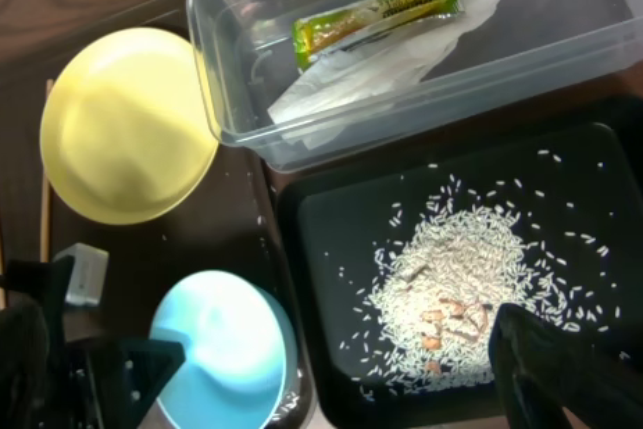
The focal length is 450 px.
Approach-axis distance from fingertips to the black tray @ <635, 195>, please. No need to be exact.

22 centimeters ahead.

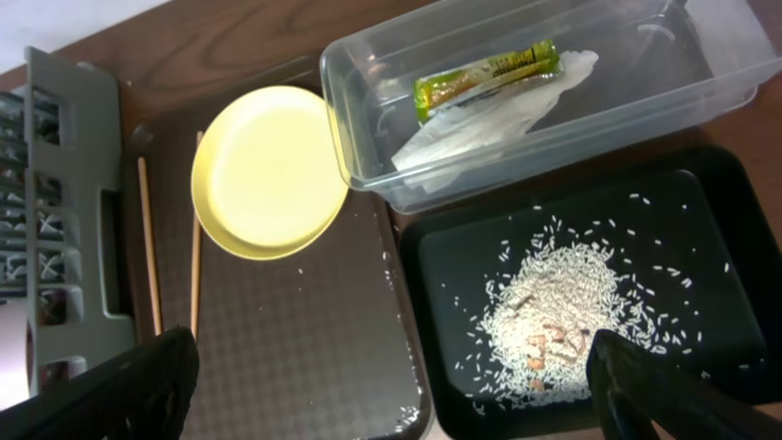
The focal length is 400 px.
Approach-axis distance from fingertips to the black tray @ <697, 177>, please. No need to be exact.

25 centimeters ahead.

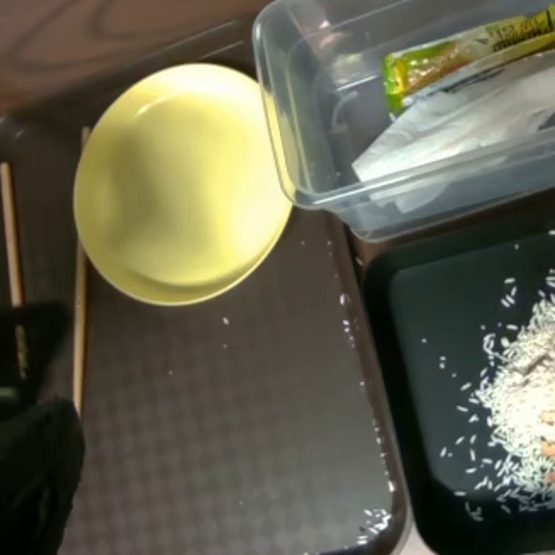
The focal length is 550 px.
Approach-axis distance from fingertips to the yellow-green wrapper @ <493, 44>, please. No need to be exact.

31 centimeters ahead.

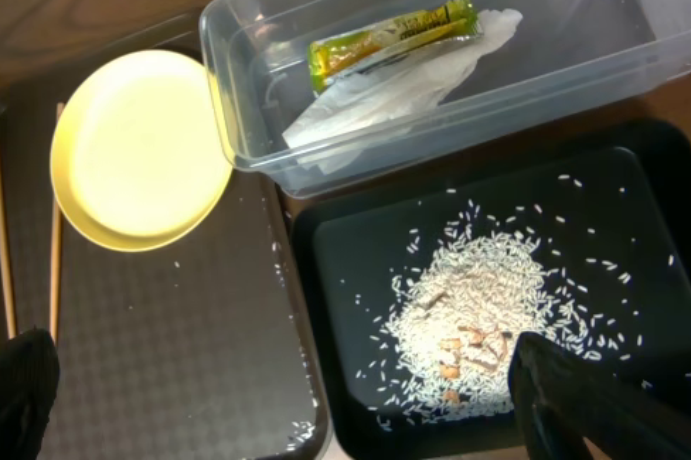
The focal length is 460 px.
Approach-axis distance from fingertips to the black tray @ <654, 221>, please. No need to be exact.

22 centimeters ahead.

